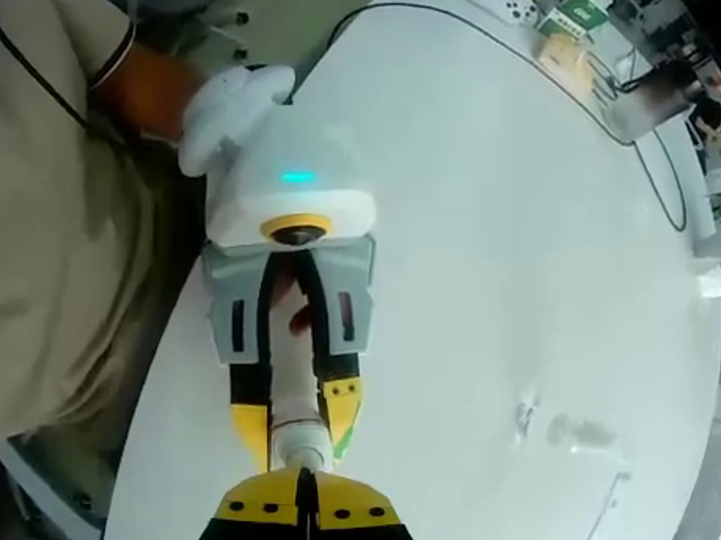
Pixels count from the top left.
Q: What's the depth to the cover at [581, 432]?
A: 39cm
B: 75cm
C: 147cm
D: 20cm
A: D: 20cm
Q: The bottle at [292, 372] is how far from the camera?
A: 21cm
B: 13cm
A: A: 21cm
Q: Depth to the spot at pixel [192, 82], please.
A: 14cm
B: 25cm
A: B: 25cm
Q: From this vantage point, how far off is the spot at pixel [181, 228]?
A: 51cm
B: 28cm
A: B: 28cm
